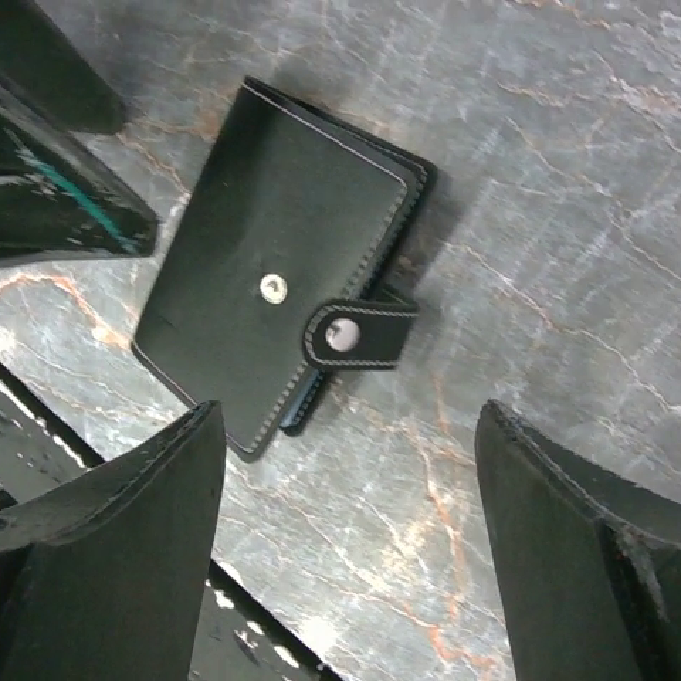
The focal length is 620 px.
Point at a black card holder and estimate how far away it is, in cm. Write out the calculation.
Location: (273, 311)
Edges: (174, 235), (405, 339)
Size in the image = sqrt((405 - 174)^2 + (339 - 235)^2) = 253 px
Real size ≈ 8.7 cm
Depth = focal length * real size / size in the image = 620 * 8.7 / 253 = 21.3 cm
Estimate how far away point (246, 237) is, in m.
0.198
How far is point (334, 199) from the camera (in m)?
0.184
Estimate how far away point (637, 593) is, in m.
0.063
